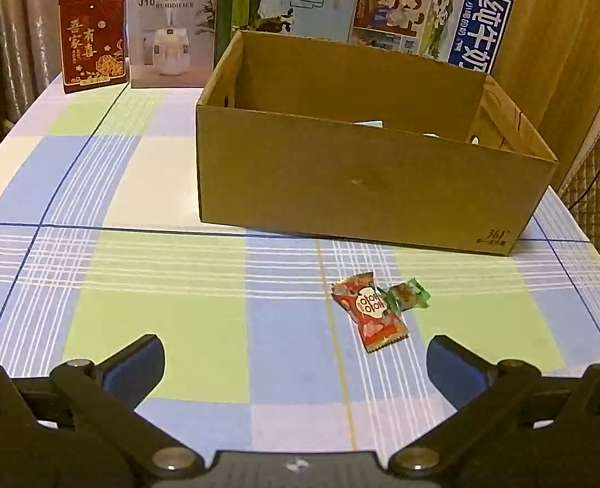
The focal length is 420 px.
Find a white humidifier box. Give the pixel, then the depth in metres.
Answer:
(171, 33), 0.536 metres

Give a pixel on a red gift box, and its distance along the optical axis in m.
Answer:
(93, 35), 0.517 m

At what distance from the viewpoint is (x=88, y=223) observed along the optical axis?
0.382m

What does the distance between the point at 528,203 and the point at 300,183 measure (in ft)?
0.748

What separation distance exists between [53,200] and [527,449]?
46.8 centimetres

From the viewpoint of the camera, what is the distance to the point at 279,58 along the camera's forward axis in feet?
1.579

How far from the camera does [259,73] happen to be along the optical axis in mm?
496

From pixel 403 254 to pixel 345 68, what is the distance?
0.248m

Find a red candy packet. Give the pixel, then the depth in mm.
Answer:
(370, 312), 334 mm

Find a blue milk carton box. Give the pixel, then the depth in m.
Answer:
(441, 22), 0.597 m

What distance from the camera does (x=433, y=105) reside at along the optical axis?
517 millimetres

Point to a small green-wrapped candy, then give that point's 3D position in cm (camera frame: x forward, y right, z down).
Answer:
(409, 296), at (35.0, 9.5, 4.5)

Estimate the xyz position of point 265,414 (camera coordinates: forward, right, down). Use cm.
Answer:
(27.5, -2.4, 12.0)

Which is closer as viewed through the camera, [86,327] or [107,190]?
[86,327]

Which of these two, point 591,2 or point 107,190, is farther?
point 591,2

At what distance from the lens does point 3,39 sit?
1136mm

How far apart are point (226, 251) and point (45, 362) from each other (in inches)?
7.59

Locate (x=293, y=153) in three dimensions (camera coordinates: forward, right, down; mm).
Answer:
(340, -6, -75)

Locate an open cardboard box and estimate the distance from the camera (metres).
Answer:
[363,175], 0.353 metres

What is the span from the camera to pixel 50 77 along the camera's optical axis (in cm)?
133.3

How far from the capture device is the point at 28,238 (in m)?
0.355

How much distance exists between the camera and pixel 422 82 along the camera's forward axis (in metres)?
0.494

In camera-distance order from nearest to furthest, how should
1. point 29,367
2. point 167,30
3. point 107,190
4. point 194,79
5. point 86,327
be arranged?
1. point 29,367
2. point 86,327
3. point 107,190
4. point 167,30
5. point 194,79
